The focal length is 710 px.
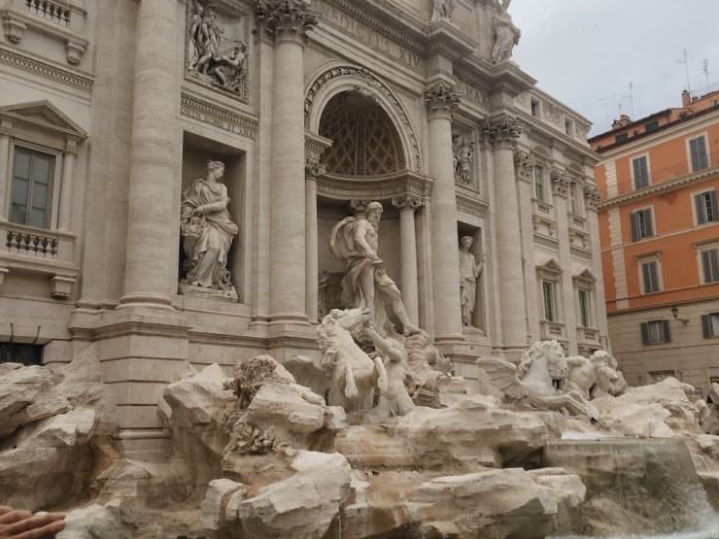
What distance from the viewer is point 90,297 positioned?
1124 cm

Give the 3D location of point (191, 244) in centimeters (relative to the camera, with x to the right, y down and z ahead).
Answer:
(-299, -45, 1268)

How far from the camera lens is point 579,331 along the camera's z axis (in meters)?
23.4

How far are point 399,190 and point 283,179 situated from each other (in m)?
4.50

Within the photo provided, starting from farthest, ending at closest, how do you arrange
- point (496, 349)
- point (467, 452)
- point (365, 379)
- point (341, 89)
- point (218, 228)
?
point (496, 349)
point (341, 89)
point (218, 228)
point (365, 379)
point (467, 452)

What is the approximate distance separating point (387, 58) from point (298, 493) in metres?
13.2

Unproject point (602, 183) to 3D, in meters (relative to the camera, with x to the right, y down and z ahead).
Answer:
(10.35, -3.68, 30.53)

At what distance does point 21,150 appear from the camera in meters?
11.1

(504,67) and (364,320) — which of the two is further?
(504,67)

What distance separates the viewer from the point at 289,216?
44.2ft

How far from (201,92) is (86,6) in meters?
2.37

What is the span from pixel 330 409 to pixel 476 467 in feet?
6.65

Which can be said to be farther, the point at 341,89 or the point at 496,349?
the point at 496,349

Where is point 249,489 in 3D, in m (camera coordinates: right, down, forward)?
(-1.06, 2.12, 6.86)

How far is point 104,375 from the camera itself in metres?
10.8

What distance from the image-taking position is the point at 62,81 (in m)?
11.6

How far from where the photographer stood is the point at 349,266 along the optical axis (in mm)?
15748

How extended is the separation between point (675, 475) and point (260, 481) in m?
6.38

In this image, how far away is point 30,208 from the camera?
1104 cm

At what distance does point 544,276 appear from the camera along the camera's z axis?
22.4 metres

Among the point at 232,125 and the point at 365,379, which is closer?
the point at 365,379

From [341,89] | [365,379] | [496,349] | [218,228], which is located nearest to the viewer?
[365,379]

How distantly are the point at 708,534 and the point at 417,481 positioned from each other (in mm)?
4983
